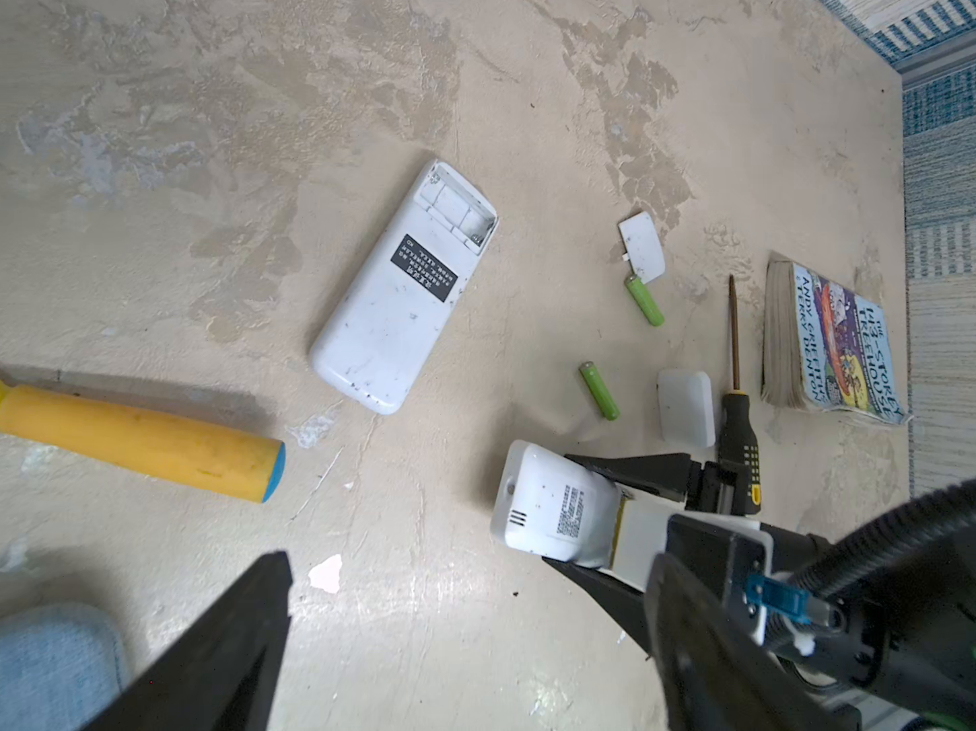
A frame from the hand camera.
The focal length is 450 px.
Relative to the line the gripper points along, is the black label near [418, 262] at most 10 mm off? no
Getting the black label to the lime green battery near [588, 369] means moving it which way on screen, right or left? right
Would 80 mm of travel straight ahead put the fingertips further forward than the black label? no
